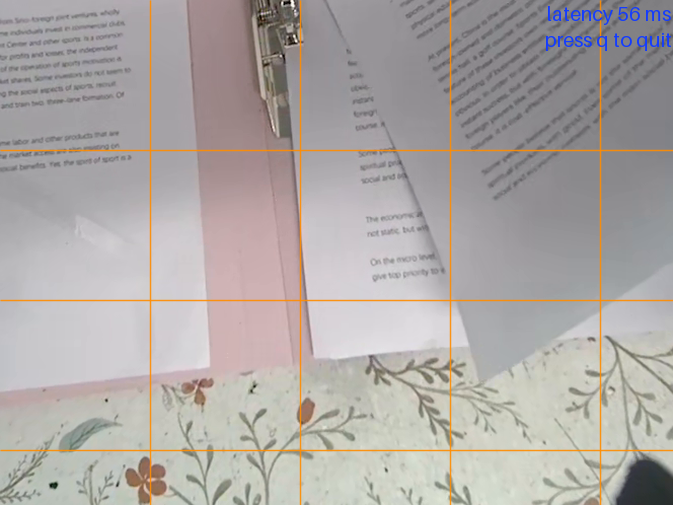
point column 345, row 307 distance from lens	13.7 inches
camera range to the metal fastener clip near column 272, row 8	13.7 inches
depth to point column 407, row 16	13.9 inches
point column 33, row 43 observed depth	13.1 inches
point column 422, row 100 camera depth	13.8 inches
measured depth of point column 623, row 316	13.7 inches
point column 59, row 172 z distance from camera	13.0 inches
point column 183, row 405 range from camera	13.7 inches
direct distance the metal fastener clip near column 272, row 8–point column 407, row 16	2.9 inches
